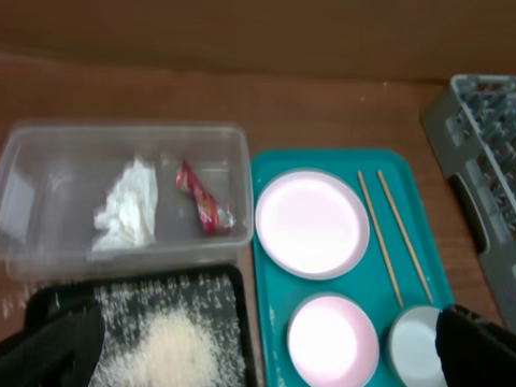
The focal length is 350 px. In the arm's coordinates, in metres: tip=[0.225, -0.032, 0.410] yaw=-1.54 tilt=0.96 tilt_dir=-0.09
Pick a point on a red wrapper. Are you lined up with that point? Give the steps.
Red wrapper: at (217, 218)
Going straight down, the gripper lands at: (215, 369)
Error right in the image ~ -0.013 m
Error up in the image ~ 0.197 m
Image right, in the arm's axes = (cos(yaw), sin(yaw)) = (cos(-1.54), sin(-1.54)) = (0.031, -1.000)
Image up, in the arm's axes = (-sin(yaw), cos(yaw)) = (1.000, 0.031)
Move = error right * image right + error up * image up = -0.013 * (0.031, -1.000) + 0.197 * (1.000, 0.031) = (0.197, 0.019) m
Goal = tip + move = (0.225, -0.032) + (0.197, 0.019) = (0.422, -0.013) m
Length of the move = sqrt(0.197**2 + 0.019**2) = 0.198 m
Lined up (within 0.02 m)? 0.198 >= 0.02, so no
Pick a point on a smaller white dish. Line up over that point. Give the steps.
Smaller white dish: at (331, 332)
Going straight down, the gripper lands at: (215, 369)
Error right in the image ~ 0.155 m
Error up in the image ~ 0.046 m
Image right, in the arm's axes = (cos(yaw), sin(yaw)) = (cos(-1.54), sin(-1.54)) = (0.031, -1.000)
Image up, in the arm's axes = (-sin(yaw), cos(yaw)) = (1.000, 0.031)
Move = error right * image right + error up * image up = 0.155 * (0.031, -1.000) + 0.046 * (1.000, 0.031) = (0.051, -0.154) m
Goal = tip + move = (0.225, -0.032) + (0.051, -0.154) = (0.276, -0.186) m
Length of the move = sqrt(0.051**2 + (-0.154)**2) = 0.162 m
Already lined up (within 0.02 m)? 0.162 >= 0.02, so no
